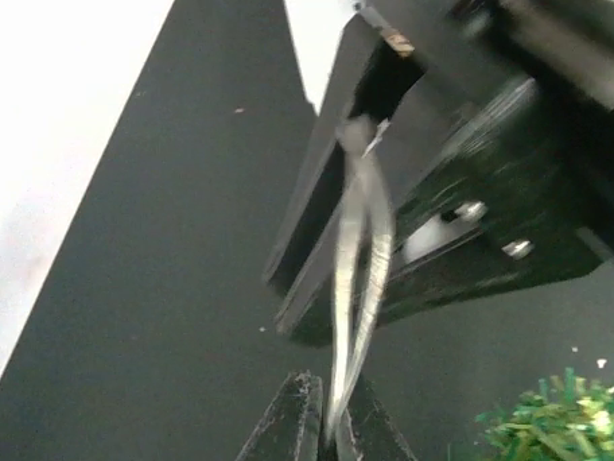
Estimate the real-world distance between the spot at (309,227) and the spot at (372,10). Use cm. Somewhere around 5.5 centimetres.
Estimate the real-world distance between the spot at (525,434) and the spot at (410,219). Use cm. Somewhere around 9.0 centimetres.
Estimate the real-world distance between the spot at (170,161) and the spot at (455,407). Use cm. Somewhere around 34.6 centimetres.
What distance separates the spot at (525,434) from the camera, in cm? Close to 15.4 centimetres.
